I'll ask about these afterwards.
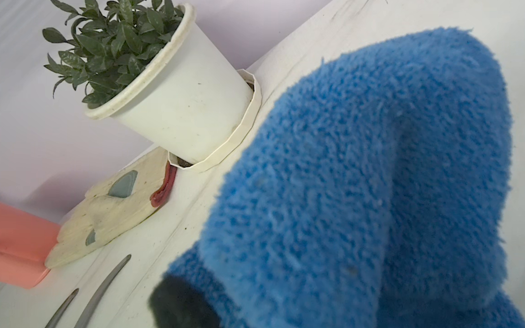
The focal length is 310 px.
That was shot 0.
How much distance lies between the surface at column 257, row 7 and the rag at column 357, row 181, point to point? 47.7 centimetres
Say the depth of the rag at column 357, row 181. 6.3 centimetres
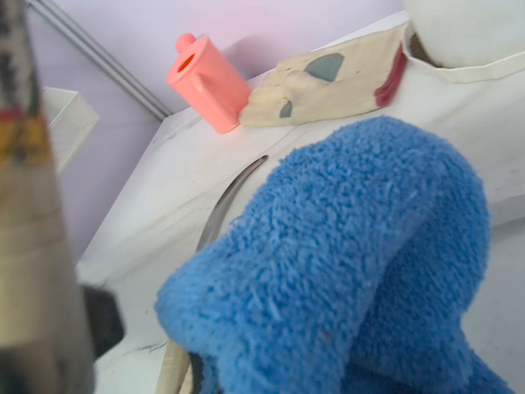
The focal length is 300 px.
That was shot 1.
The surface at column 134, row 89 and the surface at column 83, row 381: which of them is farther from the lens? the surface at column 134, row 89
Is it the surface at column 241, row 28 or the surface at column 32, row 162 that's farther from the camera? the surface at column 241, row 28
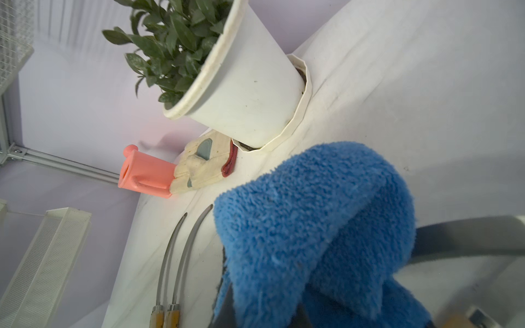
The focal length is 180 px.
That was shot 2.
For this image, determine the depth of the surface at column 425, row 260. 12.8 centimetres
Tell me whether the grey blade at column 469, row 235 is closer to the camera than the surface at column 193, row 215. yes
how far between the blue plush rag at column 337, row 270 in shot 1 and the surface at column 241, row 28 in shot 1 54.8 centimetres
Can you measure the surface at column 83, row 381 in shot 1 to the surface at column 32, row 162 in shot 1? 5.3 centimetres
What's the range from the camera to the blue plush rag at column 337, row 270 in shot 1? 6.5 centimetres
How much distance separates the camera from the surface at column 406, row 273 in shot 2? 13.2 centimetres
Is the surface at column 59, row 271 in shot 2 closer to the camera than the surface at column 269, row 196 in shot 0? no
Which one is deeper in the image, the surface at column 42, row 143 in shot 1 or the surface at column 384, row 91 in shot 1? the surface at column 384, row 91 in shot 1
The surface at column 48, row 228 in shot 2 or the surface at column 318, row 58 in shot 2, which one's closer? the surface at column 318, row 58 in shot 2
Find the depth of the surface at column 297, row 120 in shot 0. 6.7 centimetres
